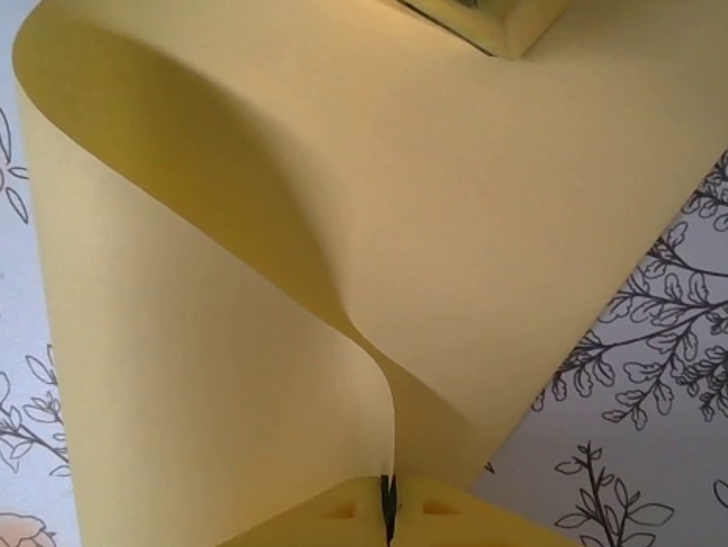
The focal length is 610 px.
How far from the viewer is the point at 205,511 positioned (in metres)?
0.095

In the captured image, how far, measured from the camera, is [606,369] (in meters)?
0.094

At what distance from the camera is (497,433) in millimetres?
94

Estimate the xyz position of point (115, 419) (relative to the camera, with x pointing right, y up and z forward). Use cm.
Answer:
(-3.9, -2.3, 9.5)

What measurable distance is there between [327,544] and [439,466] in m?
0.029

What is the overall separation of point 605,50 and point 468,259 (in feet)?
0.124

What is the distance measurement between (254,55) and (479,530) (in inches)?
3.03

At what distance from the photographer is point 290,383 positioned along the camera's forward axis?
9.5cm

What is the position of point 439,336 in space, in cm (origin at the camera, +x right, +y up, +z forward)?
(1.2, -1.0, 9.4)

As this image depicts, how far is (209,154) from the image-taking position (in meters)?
0.098

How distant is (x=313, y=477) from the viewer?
0.094 m

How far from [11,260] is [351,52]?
6.8 centimetres

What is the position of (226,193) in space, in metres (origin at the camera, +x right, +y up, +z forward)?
(-0.022, 0.013, 0.098)

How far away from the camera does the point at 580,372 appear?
94mm

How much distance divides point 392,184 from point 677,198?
0.044 m

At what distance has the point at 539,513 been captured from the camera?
0.095 meters

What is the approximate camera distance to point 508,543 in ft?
0.228

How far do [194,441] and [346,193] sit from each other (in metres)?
0.045
